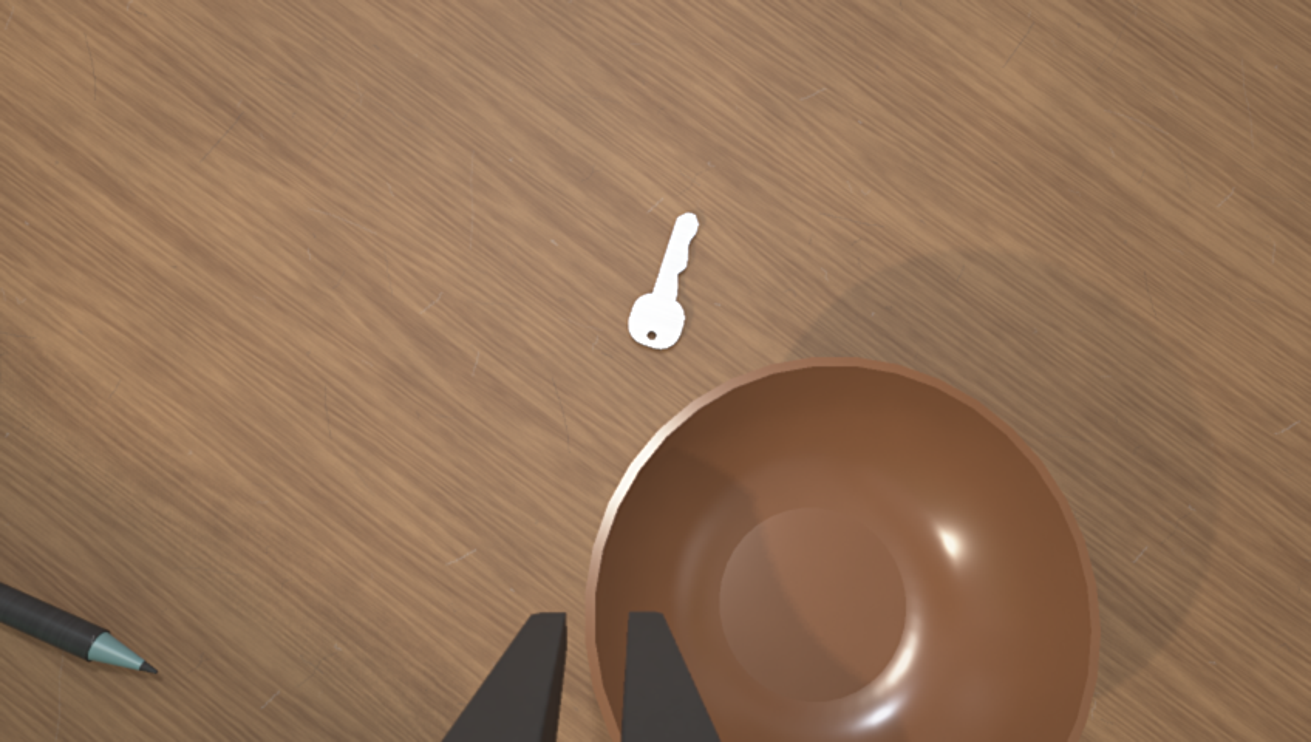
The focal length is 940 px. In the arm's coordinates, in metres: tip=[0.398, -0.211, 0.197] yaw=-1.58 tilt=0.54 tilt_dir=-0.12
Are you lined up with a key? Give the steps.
Key: at (664, 303)
Spot straight below the gripper: (597, 584)
Error right in the image ≈ 0.024 m
Error up in the image ≈ 0.098 m
Image right, in the arm's axes = (cos(yaw), sin(yaw)) = (cos(-1.58), sin(-1.58)) = (-0.009, -1.000)
Image up, in the arm's axes = (-sin(yaw), cos(yaw)) = (1.000, -0.009)
Move = error right × image right + error up × image up = 0.024 × (-0.009, -1.000) + 0.098 × (1.000, -0.009) = (0.098, -0.025) m
Target = tip + move = (0.398, -0.211) + (0.098, -0.025) = (0.496, -0.236) m
Length of the move = √(0.098² + (-0.025)²) = 0.101 m
Lined up (within 0.02 m)? 0.101 ≥ 0.02, so no
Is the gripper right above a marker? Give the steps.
Marker: at (65, 631)
Spot straight below the gripper: (597, 584)
Error right in the image ≈ -0.172 m
Error up in the image ≈ -0.016 m
Image right, in the arm's axes = (cos(yaw), sin(yaw)) = (cos(-1.58), sin(-1.58)) = (-0.009, -1.000)
Image up, in the arm's axes = (-sin(yaw), cos(yaw)) = (1.000, -0.009)
Move = error right × image right + error up × image up = -0.172 × (-0.009, -1.000) + (-0.016) × (1.000, -0.009) = (-0.014, 0.172) m
Target = tip + move = (0.398, -0.211) + (-0.014, 0.172) = (0.384, -0.039) m
Length of the move = √((-0.014)² + 0.172²) = 0.173 m
Lined up (within 0.02 m)? 0.173 ≥ 0.02, so no
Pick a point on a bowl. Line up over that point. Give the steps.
Bowl: at (851, 565)
Spot straight below the gripper: (597, 584)
Error right in the image ≈ 0.090 m
Error up in the image ≈ 0.004 m
Image right, in the arm's axes = (cos(yaw), sin(yaw)) = (cos(-1.58), sin(-1.58)) = (-0.009, -1.000)
Image up, in the arm's axes = (-sin(yaw), cos(yaw)) = (1.000, -0.009)
Move = error right × image right + error up × image up = 0.090 × (-0.009, -1.000) + 0.004 × (1.000, -0.009) = (0.003, -0.090) m
Target = tip + move = (0.398, -0.211) + (0.003, -0.090) = (0.401, -0.301) m
Length of the move = √(0.003² + (-0.090)²) = 0.090 m
Already lined up (within 0.02 m)? 0.090 ≥ 0.02, so no
